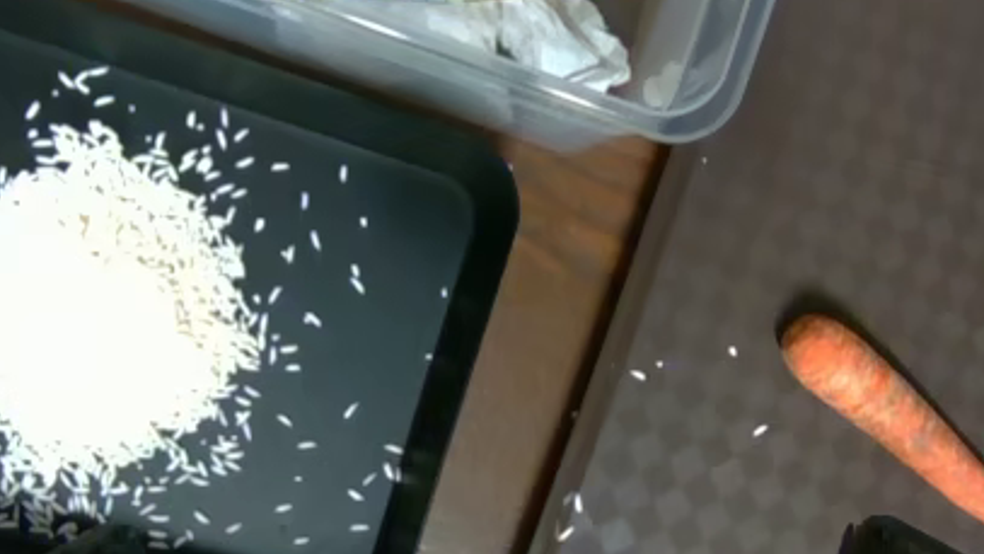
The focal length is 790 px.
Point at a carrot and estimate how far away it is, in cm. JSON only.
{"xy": [840, 368], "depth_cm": 29.0}
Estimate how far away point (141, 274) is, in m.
0.279
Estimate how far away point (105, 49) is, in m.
0.272
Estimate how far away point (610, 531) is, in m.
0.303
